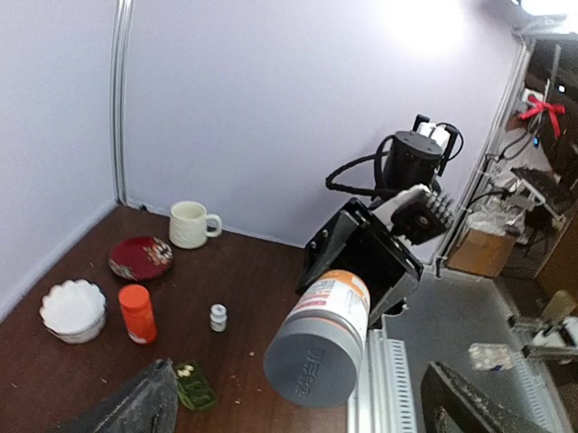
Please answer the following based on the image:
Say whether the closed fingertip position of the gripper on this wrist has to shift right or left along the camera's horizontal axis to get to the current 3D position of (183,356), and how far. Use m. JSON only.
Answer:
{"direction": "left", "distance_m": 0.203}

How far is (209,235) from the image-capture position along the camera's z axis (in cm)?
77.1

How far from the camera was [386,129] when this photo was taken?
70.4 centimetres

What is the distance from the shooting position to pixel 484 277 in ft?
2.868

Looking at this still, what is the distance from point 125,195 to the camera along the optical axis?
0.880 metres

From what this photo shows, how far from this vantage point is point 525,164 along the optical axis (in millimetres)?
598

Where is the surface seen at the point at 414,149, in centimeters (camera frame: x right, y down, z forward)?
(11.8, -7.8, 28.6)

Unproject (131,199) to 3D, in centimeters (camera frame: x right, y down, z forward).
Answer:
(-54.2, -8.5, 89.2)

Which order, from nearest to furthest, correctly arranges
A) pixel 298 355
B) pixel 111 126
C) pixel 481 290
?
pixel 298 355 < pixel 111 126 < pixel 481 290

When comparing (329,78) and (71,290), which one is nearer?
(71,290)

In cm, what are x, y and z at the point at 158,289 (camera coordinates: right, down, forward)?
(-29.7, 13.5, 59.7)

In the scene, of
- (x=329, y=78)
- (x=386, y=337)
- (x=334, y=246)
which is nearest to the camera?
(x=334, y=246)

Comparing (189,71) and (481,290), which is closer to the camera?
(189,71)

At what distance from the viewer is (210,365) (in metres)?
0.480

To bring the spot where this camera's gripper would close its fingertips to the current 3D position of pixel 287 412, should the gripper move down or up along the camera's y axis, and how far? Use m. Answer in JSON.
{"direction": "down", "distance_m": 0.253}

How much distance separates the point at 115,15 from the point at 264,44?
1.413 feet

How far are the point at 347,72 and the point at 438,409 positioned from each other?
709mm

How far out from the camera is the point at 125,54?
0.655m

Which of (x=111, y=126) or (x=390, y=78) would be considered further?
(x=111, y=126)

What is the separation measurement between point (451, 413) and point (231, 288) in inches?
24.25

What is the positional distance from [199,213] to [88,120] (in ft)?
1.312

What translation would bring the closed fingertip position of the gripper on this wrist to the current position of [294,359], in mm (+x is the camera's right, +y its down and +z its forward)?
(-2, 15, 52)

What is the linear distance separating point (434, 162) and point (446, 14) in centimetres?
53.7

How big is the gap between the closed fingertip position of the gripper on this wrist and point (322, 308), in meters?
0.078

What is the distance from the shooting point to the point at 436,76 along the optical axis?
2.027 feet

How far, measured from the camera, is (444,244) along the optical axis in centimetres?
84.1

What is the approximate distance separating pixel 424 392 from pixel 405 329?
0.609 m
